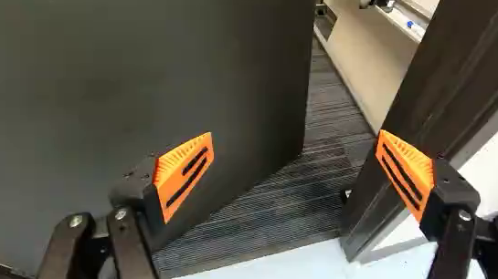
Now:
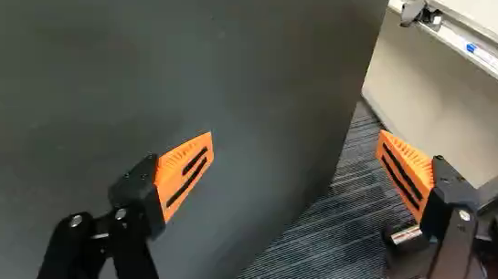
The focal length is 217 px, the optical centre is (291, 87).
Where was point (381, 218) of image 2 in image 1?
[343, 182]
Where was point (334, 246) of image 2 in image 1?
[297, 200]
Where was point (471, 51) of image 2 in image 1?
[410, 27]
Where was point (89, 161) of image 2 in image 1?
[82, 50]
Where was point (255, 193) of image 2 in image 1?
[214, 127]
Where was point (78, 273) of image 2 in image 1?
on the gripper
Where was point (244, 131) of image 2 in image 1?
[194, 62]
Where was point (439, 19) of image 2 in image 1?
[392, 3]
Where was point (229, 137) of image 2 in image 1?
[182, 62]
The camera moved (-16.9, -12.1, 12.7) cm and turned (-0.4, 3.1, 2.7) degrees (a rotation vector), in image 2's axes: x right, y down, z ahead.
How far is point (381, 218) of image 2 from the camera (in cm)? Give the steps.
In image 1: (343, 182)
Lens distortion: small
With the camera's turn undone = (343, 182) rotated by (0.4, -3.1, -2.7) degrees = (335, 177)
Disparity in x = 335 - 381 = -46 px
Pixels from centre = 335 - 291 = 44 px
Depth = (focal length × move right - pixels from centre × move ahead) / disparity = (217 × (-16.9) - 44 × 12.7) / (-46) = (-3667.3 - 558.8) / (-46) = -4226.1 / (-46) = 91.9 cm
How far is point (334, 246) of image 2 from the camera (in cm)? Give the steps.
In image 1: (297, 200)
Lens distortion: small
With the camera's turn undone = (297, 200) rotated by (0.4, -3.1, -2.7) degrees = (291, 198)
Disparity in y = 198 - 246 = -48 px
Pixels from centre = 198 - 87 = 111 px
Depth = (focal length × move down - pixels from centre × move ahead) / disparity = (217 × (-12.1) - 111 × 12.7) / (-48) = (-2625.7 - 1409.7) / (-48) = -4035.4 / (-48) = 84.1 cm
